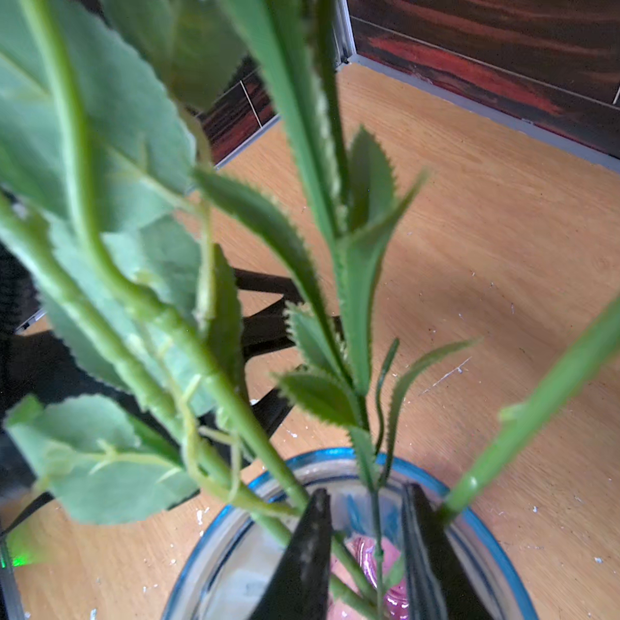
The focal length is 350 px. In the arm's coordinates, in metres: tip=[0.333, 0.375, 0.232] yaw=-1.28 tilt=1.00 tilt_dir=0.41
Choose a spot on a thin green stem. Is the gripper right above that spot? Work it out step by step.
Thin green stem: at (375, 515)
Spot straight below the gripper: (407, 518)
Error right in the picture: about -0.001 m
Error up in the picture: about -0.002 m
Picture right, in the arm's axes = (cos(yaw), sin(yaw)) = (cos(-1.28), sin(-1.28)) = (0.287, -0.958)
Picture up, in the arm's axes = (-sin(yaw), cos(yaw)) = (0.958, 0.287)
Move = error right * picture right + error up * picture up = -0.001 * (0.287, -0.958) + (-0.002) * (0.958, 0.287) = (-0.002, 0.000) m
Target = tip + move = (0.333, 0.375) + (-0.002, 0.000) = (0.331, 0.375) m
Length of the move = sqrt((-0.002)^2 + 0.000^2) = 0.002 m
Lined up (within 0.02 m)? 0.002 < 0.02, so yes
